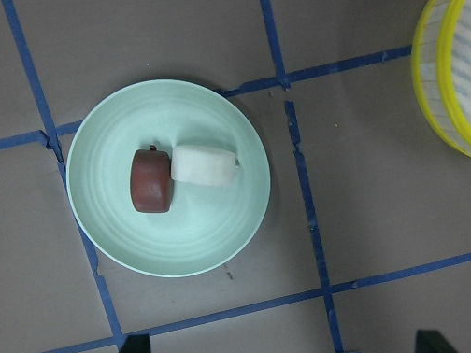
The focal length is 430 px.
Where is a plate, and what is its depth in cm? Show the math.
Location: (209, 222)
Edge pixels: (66, 177), (269, 177)
Size in pixels = 269 - 66 = 203 px
True size ≈ 19.9 cm
Depth = focal length × true size / size in pixels = 430 × 19.9 / 203 = 42.2 cm
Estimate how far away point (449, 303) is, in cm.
50.9
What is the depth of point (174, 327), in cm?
49.2
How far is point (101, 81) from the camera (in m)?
0.431
